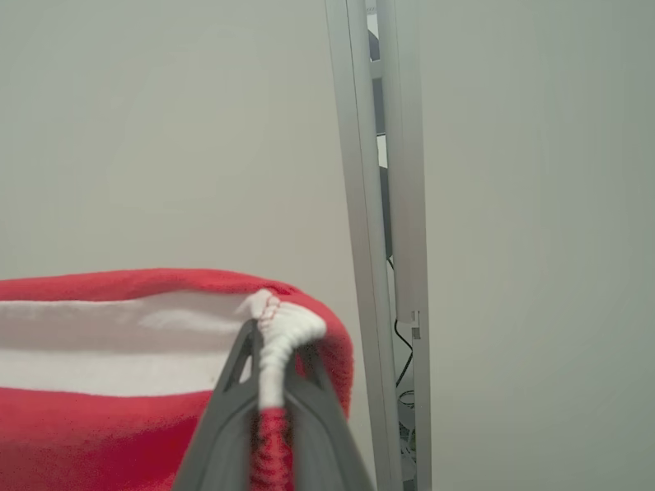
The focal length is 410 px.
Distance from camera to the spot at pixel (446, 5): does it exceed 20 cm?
yes
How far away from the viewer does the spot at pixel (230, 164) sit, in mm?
428 mm
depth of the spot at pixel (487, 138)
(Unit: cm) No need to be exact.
41 cm
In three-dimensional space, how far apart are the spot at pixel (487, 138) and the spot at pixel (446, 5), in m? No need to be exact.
0.12 m
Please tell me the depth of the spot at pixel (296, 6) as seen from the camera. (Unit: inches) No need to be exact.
16 in
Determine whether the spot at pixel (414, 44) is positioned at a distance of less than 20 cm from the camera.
no
